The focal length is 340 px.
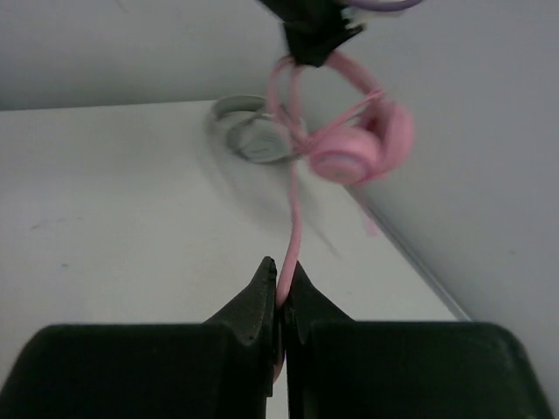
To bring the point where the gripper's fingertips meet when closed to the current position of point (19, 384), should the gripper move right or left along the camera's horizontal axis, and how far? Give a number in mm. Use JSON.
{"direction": "left", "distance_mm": 21}

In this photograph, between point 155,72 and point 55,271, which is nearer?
point 55,271

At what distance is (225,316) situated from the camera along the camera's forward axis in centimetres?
8.3

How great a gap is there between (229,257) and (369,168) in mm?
259

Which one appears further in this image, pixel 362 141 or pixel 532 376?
pixel 362 141

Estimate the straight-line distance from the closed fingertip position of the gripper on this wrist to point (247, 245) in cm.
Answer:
44.2

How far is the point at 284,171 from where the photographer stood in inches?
29.52

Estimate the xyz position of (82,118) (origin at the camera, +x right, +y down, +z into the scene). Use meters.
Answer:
(-0.378, -0.176, 0.639)

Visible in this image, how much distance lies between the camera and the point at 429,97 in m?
0.676

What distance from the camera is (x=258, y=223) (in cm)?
62.8

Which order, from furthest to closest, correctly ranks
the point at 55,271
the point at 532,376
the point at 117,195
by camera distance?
1. the point at 117,195
2. the point at 55,271
3. the point at 532,376

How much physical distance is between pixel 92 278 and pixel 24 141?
285mm

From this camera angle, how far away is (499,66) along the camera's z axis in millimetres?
577

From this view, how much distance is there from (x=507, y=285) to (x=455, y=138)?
29.4 cm

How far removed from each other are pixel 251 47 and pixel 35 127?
54.6 centimetres

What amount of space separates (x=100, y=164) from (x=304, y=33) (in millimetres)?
402

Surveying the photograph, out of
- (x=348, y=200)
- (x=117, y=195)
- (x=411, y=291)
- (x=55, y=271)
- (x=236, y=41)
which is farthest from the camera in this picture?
(x=236, y=41)

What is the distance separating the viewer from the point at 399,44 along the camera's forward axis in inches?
27.45

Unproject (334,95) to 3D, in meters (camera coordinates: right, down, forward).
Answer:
(0.126, -0.286, 0.844)

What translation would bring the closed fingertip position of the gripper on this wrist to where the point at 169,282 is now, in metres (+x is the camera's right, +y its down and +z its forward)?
(-0.163, 0.078, 0.344)

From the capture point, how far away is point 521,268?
61.4cm

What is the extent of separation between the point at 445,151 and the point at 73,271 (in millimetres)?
670

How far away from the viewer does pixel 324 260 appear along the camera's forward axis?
62.6cm

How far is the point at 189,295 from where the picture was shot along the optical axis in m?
0.492

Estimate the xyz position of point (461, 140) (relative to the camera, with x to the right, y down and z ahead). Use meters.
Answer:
(0.338, -0.135, 0.648)

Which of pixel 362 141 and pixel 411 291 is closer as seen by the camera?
pixel 362 141

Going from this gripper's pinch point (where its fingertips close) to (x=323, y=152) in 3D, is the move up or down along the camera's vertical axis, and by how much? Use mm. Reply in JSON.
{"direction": "up", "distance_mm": 102}
